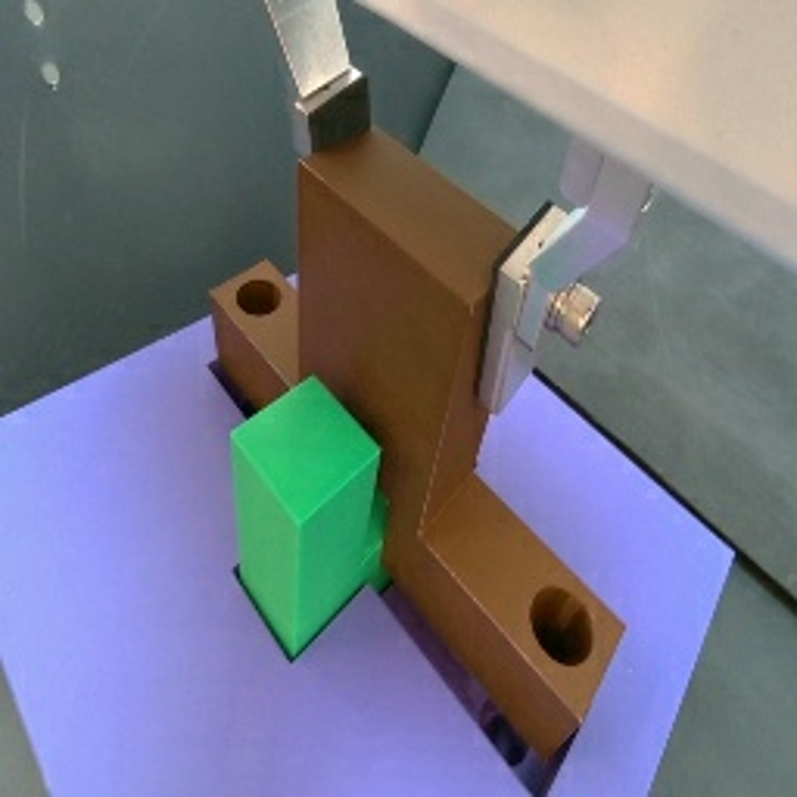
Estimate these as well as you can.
gripper aperture needed for the green block seen at (303, 468)?
Probably around 49 millimeters.
